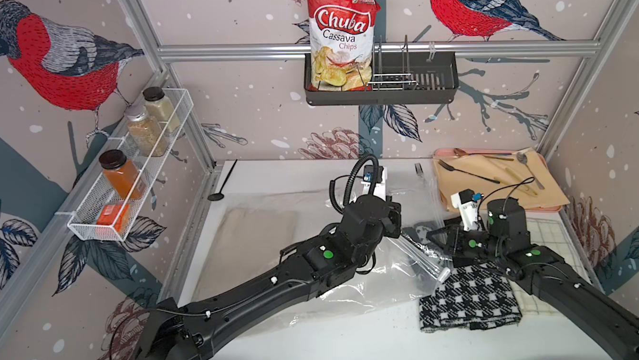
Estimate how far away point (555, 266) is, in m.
0.58
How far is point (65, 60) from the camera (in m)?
0.69
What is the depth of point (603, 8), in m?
0.90
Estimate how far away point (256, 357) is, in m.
0.82
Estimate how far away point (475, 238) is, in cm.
71.6
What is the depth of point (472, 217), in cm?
75.4
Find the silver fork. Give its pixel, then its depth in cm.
(419, 170), 121.2 cm
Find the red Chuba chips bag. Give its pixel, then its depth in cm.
(341, 17), 79.6 cm
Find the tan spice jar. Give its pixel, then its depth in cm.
(146, 132), 76.3 cm
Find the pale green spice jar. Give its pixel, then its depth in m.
(160, 106), 0.820 m
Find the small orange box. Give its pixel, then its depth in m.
(112, 214), 0.685 m
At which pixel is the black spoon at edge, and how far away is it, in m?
(218, 197), 1.141 m
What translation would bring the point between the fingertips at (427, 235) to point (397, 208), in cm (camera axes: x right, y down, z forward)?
-9.0, -7.3, -17.1
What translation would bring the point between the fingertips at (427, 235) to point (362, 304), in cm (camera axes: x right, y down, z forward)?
-15.4, 13.6, -8.2
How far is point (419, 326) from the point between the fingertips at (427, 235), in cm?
23.4
